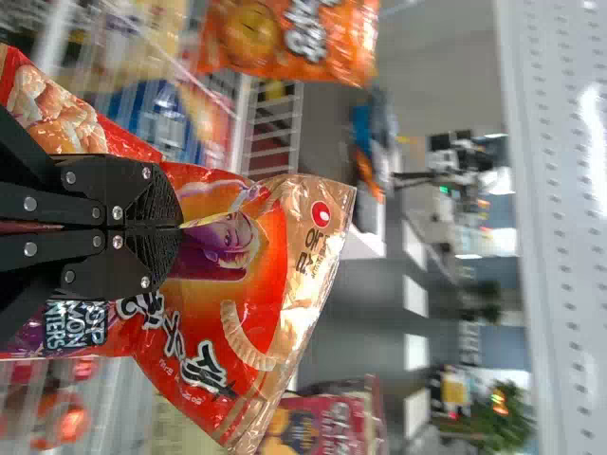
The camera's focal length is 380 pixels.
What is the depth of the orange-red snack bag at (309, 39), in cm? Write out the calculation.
Physical span ≈ 21.8 cm
Edges: (201, 33), (374, 43)
Span in pixels = √((374 - 201)² + (43 - 33)²) = 173 px
Distance from the camera = focal length × physical span / span in pixels = 380 × 21.8 / 173 = 47.9 cm
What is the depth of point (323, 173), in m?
1.285
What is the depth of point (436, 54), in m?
1.783
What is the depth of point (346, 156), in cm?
149.4
